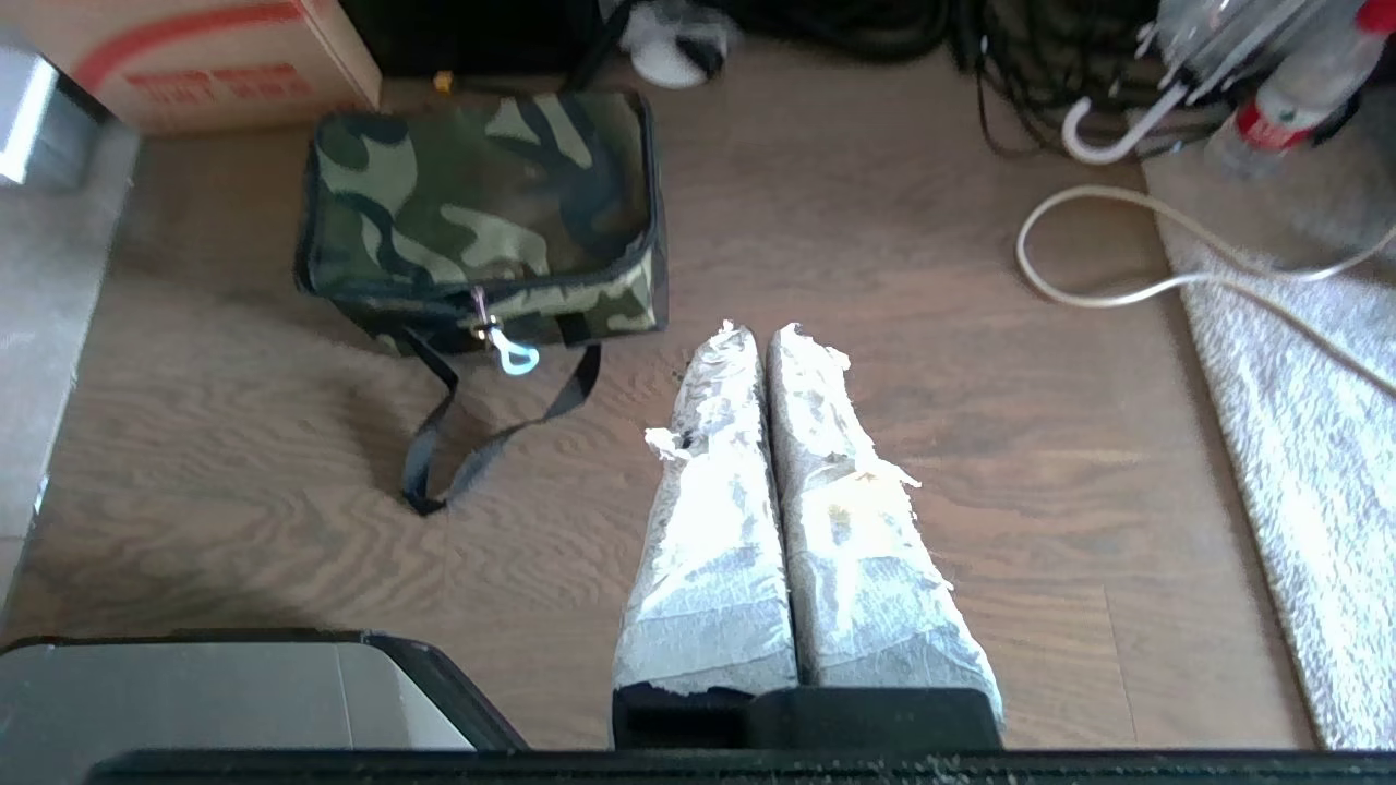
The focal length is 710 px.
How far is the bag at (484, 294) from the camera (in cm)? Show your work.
Real span ≈ 32.7 cm
Edge pixels: (462, 101), (502, 447)
Apparent span = √((502 − 462)² + (447 − 101)²) = 348 px
Distance = focal length × real span ÷ apparent span = 710 × 32.7 ÷ 348 = 66.7 cm
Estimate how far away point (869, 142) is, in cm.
81.1
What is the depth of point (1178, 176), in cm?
75.8
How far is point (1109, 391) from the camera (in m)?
0.694
